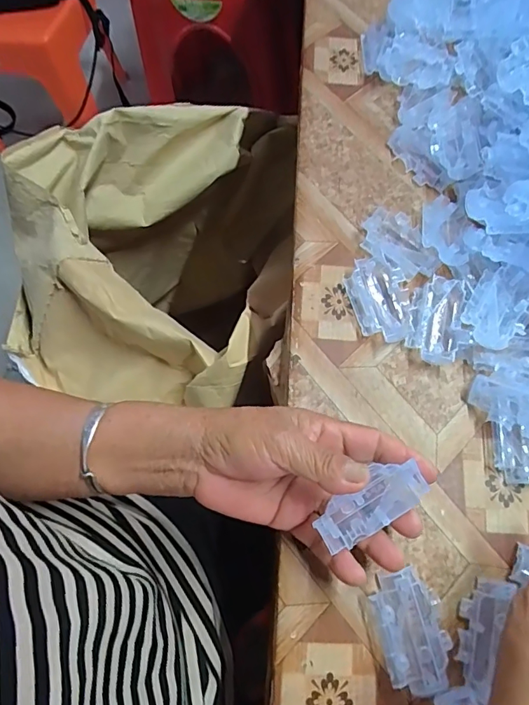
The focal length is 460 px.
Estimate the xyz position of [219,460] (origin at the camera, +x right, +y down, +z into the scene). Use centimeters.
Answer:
(-2.5, 6.3, 26.2)

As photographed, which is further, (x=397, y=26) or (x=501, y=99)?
(x=397, y=26)

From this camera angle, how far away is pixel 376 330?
0.34 m

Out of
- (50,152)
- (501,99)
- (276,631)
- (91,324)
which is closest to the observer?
(276,631)

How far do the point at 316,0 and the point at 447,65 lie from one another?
17.5 cm

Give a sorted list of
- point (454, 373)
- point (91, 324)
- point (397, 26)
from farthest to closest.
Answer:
point (91, 324) > point (397, 26) > point (454, 373)

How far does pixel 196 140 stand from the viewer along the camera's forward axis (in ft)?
2.18

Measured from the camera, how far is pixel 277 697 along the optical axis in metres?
0.27

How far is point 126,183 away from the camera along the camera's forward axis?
657 mm

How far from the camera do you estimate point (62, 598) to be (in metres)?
0.21

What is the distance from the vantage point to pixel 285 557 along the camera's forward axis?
0.954 feet

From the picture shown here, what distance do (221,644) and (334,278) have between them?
0.31 metres

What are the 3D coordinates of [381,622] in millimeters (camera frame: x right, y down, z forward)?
(71, 164, 266)

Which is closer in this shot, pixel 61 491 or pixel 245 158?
pixel 61 491

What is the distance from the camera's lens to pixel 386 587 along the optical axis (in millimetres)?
276

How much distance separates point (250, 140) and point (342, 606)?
0.66m

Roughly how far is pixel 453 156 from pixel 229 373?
275 millimetres

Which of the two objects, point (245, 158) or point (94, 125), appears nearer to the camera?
point (94, 125)

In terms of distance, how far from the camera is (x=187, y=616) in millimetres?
345

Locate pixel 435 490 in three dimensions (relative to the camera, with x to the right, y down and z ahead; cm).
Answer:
(11.8, 9.5, 30.2)

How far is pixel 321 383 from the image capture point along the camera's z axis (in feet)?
1.08

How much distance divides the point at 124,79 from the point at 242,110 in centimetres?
106.8

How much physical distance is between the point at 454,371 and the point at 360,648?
198 millimetres
